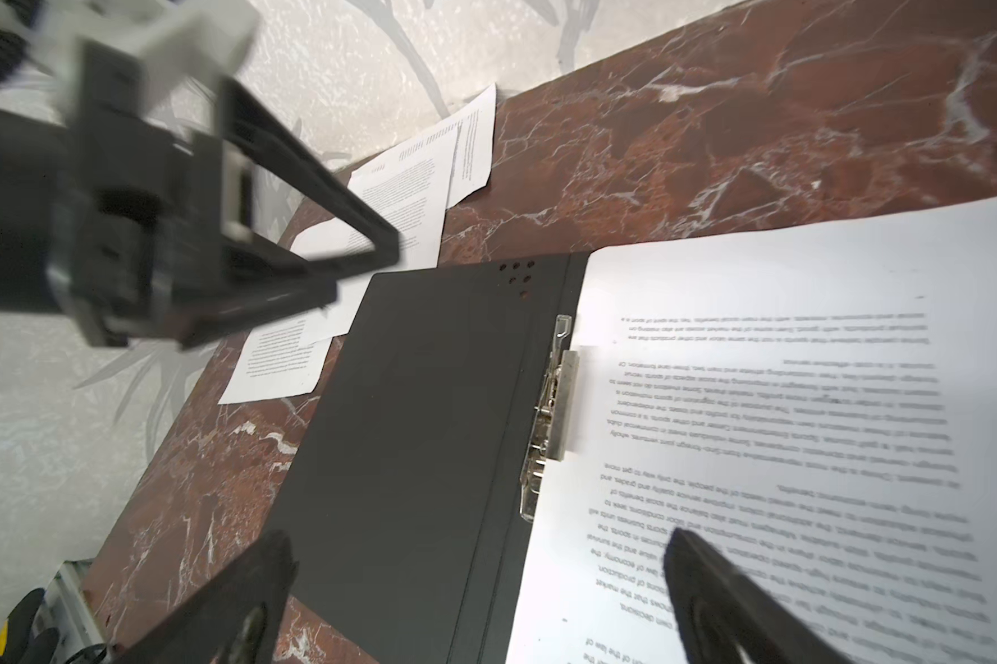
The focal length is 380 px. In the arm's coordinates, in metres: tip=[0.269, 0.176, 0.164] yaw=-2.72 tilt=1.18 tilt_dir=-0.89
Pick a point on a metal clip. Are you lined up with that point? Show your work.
Metal clip: at (545, 438)
Going straight down, the gripper lands at: (622, 589)
Offset right in the picture: about -0.032 m
Offset up in the picture: about 0.083 m
Picture right, in the arm's axes = (cos(yaw), sin(yaw)) = (cos(-2.72), sin(-2.72)) = (-0.912, -0.409)
Picture up, in the arm's axes = (-sin(yaw), cos(yaw)) = (0.409, -0.912)
Move = offset right * picture right + offset up * picture up = -0.032 * (-0.912, -0.409) + 0.083 * (0.409, -0.912) = (0.063, -0.063) m
Goal = tip + move = (0.269, 0.176) + (0.063, -0.063) = (0.332, 0.113) m
Length of the move = sqrt(0.063^2 + (-0.063)^2) = 0.089 m
Lined up (within 0.02 m)? 0.089 >= 0.02, so no
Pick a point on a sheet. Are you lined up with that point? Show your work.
Sheet: at (800, 413)
Going straight down, the gripper lands at: (622, 589)
Offset right in the picture: about 0.106 m
Offset up in the picture: about 0.068 m
Picture right, in the arm's axes = (cos(yaw), sin(yaw)) = (cos(-2.72), sin(-2.72)) = (-0.912, -0.409)
Picture up, in the arm's axes = (-sin(yaw), cos(yaw)) = (0.409, -0.912)
Move = offset right * picture right + offset up * picture up = 0.106 * (-0.912, -0.409) + 0.068 * (0.409, -0.912) = (-0.069, -0.105) m
Goal = tip + move = (0.269, 0.176) + (-0.069, -0.105) = (0.200, 0.071) m
Length of the move = sqrt((-0.069)^2 + (-0.105)^2) = 0.126 m
Lined up (within 0.02 m)? 0.126 >= 0.02, so no
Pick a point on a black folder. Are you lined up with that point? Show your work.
Black folder: at (396, 503)
Going straight down, the gripper lands at: (622, 589)
Offset right in the picture: about -0.160 m
Offset up in the picture: about 0.060 m
Picture right, in the arm's axes = (cos(yaw), sin(yaw)) = (cos(-2.72), sin(-2.72)) = (-0.912, -0.409)
Picture up, in the arm's axes = (-sin(yaw), cos(yaw)) = (0.409, -0.912)
Move = offset right * picture right + offset up * picture up = -0.160 * (-0.912, -0.409) + 0.060 * (0.409, -0.912) = (0.170, 0.011) m
Goal = tip + move = (0.269, 0.176) + (0.170, 0.011) = (0.439, 0.187) m
Length of the move = sqrt(0.170^2 + 0.011^2) = 0.170 m
Lined up (within 0.02 m)? 0.170 >= 0.02, so no
